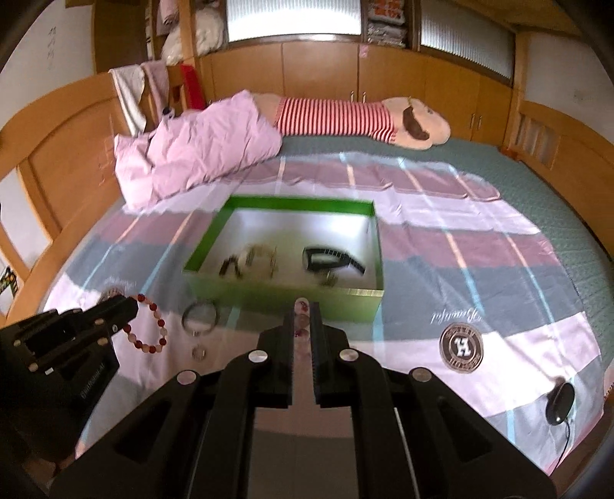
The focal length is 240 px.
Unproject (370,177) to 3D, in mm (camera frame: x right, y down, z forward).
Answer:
(193, -209, 640)

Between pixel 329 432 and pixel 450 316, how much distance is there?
9.72 inches

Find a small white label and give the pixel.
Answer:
(93, 380)

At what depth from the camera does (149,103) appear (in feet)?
2.137

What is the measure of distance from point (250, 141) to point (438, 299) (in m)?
0.662

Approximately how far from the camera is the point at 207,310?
0.342 metres

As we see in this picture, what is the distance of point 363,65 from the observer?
0.912m

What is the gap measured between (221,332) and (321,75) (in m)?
1.223

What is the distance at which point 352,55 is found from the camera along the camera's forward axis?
87.9 cm

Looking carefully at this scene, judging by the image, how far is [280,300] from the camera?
30.7 cm

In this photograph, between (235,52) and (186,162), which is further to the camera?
(235,52)

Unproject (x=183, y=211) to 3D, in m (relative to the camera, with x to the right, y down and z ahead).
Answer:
(-0.310, -0.100, 0.549)

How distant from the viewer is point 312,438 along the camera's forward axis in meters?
0.207

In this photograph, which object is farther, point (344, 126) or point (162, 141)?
point (344, 126)

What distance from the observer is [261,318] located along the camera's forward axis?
33.2cm

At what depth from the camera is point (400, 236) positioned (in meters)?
0.443

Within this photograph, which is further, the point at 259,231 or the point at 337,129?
the point at 337,129

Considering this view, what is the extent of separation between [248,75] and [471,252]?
125.6cm
